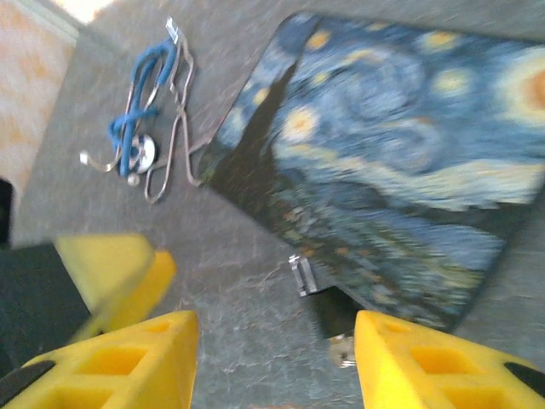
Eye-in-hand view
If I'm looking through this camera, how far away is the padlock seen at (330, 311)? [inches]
7.9 inches.
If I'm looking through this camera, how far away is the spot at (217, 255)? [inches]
11.4 inches.
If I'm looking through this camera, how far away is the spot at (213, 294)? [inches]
11.1 inches.
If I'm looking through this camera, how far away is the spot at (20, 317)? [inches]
5.0 inches.
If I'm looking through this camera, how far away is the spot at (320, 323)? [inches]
7.9 inches.
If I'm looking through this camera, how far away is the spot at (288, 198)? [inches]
6.9 inches.
